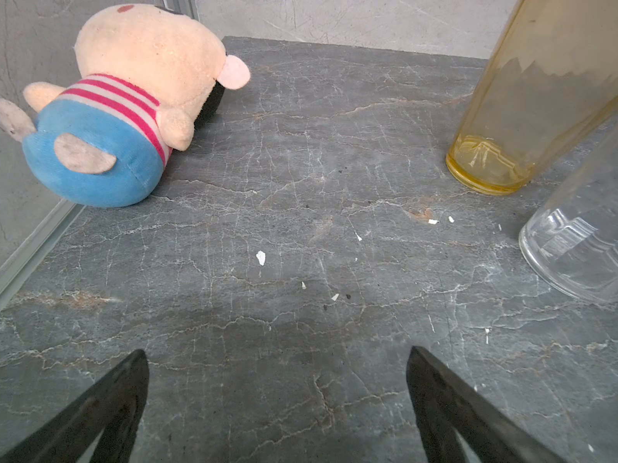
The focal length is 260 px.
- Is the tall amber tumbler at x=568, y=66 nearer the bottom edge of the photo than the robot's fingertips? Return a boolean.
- false
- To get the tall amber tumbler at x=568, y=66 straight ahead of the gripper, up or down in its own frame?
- up
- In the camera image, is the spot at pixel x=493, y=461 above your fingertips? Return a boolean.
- false
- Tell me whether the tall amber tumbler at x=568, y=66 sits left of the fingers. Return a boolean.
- false
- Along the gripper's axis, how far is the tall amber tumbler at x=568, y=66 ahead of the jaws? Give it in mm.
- 107 mm
